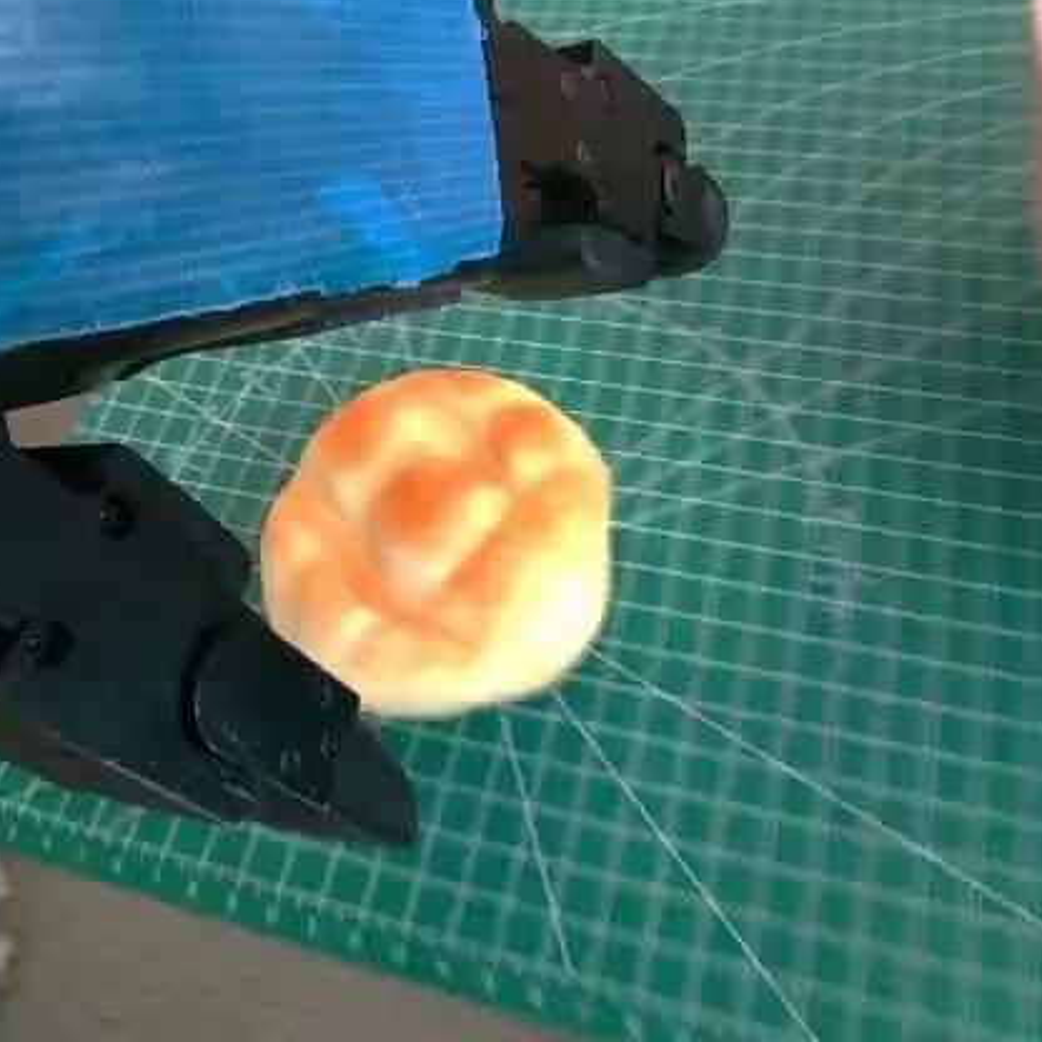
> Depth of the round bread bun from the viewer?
7.6in
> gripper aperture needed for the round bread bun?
2.9in
